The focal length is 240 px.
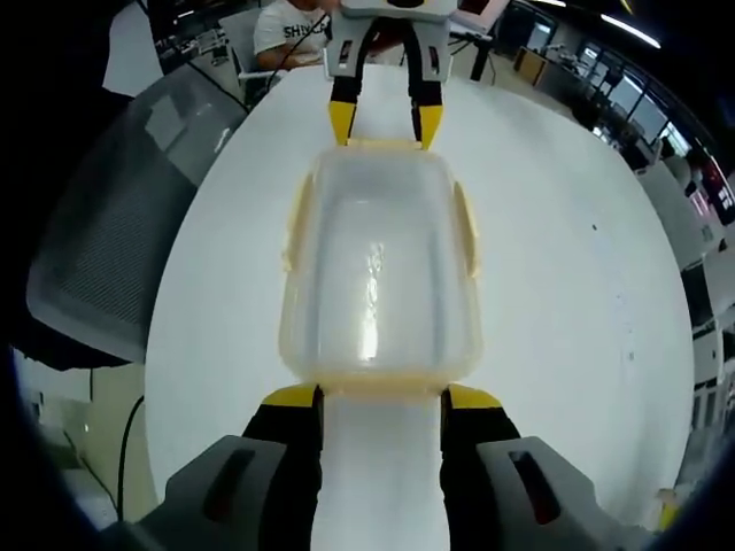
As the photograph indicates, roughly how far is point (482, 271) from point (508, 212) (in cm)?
9.6

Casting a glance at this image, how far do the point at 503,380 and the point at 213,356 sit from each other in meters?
0.256

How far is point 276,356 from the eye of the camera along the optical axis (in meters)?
0.178

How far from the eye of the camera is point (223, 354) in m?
0.174

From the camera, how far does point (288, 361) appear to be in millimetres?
176

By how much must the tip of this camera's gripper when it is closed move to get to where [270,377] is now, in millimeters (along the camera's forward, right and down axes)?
(44, -96, 23)

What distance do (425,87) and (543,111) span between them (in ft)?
2.034

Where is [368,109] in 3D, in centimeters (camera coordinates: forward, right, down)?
(32.4, -1.4, -27.4)

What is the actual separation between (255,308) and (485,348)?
20.2 centimetres

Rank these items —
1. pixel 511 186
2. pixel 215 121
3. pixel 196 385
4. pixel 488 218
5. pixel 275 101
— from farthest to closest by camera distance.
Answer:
pixel 275 101 > pixel 215 121 > pixel 511 186 > pixel 488 218 > pixel 196 385

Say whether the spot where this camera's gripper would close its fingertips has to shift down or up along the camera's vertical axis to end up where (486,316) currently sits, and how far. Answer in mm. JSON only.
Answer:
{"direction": "up", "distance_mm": 22}

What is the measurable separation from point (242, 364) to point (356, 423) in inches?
4.11

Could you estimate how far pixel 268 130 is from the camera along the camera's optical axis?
0.298 meters

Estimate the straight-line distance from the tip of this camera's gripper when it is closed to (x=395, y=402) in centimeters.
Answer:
5.7

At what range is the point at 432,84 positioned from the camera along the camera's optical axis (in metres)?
0.145

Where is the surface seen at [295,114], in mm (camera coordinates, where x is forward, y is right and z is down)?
(318, -133, -272)

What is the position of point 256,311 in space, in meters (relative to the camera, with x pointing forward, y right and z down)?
(0.192, -0.104, 0.028)

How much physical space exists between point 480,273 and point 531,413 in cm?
14.5

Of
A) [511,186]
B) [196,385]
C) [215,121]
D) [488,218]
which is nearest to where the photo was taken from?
[196,385]

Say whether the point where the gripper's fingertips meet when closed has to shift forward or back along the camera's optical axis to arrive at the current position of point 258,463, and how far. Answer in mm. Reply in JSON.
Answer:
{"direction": "back", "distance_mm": 81}

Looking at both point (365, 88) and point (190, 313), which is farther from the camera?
point (365, 88)

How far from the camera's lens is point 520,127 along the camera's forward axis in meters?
0.359

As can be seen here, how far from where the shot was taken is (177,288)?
0.194m

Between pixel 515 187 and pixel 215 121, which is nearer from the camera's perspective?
pixel 515 187

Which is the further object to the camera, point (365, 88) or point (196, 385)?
point (365, 88)

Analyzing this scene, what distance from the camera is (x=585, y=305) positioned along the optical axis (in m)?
0.210

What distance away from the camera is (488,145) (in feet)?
1.014
